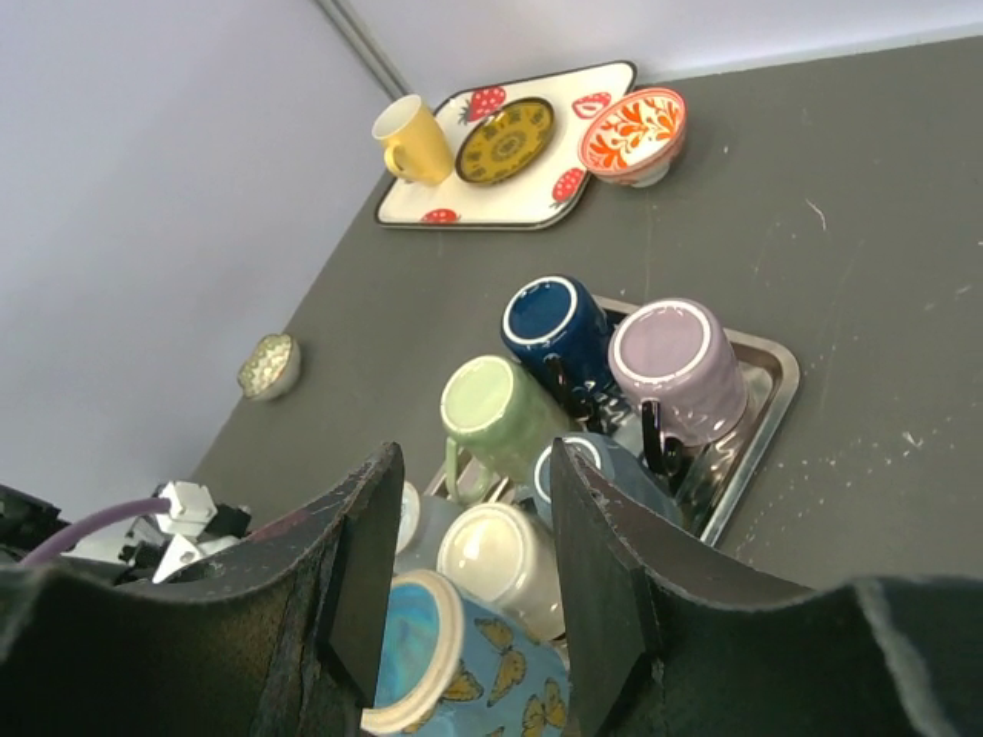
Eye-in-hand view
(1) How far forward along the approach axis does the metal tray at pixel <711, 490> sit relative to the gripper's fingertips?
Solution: Around 14.0cm
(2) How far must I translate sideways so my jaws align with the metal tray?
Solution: Right 16.9cm
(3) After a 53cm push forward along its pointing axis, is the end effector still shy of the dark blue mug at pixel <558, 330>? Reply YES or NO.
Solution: NO
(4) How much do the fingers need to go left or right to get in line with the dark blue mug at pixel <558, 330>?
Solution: Right 5.9cm
